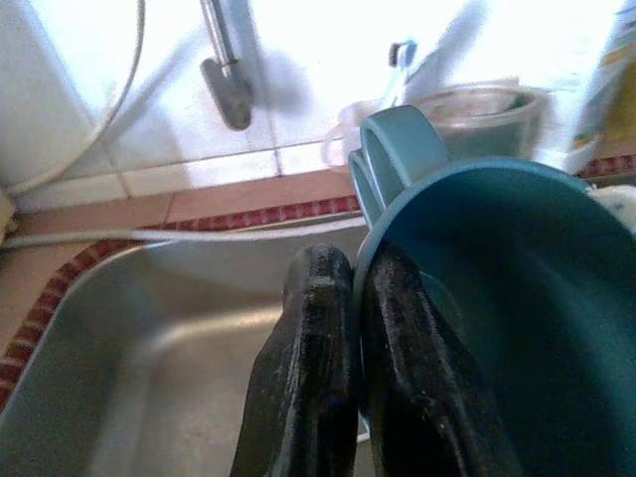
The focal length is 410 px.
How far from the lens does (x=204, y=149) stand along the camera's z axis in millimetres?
455

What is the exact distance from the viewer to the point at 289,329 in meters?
0.060

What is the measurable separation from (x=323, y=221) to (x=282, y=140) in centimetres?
11.1

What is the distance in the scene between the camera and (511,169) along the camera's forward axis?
75 mm

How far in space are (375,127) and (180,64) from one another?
0.361m

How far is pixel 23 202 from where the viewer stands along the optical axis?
1.524 ft

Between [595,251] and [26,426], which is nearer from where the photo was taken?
[595,251]

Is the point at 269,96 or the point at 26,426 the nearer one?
the point at 26,426

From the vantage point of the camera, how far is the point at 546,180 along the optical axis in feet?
0.242

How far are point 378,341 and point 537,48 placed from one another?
0.407 metres

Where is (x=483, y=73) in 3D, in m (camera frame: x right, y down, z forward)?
(0.175, -0.177, 0.432)

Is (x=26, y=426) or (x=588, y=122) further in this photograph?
(x=588, y=122)

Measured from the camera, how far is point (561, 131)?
15.06 inches

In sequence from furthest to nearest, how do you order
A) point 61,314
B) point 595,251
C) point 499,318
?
1. point 61,314
2. point 499,318
3. point 595,251

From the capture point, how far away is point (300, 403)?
50 mm

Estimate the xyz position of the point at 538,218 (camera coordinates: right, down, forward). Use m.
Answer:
(0.046, -0.004, 0.085)

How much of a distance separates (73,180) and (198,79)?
19.6 centimetres

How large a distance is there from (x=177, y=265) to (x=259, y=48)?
0.244 m

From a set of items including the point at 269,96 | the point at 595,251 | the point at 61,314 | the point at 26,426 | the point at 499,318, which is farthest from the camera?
the point at 269,96

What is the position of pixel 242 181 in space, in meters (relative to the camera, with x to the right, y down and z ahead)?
(-0.095, -0.067, 0.485)

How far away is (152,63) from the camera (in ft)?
1.270

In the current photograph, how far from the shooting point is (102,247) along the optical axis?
42.1 centimetres

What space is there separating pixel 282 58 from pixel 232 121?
0.303ft
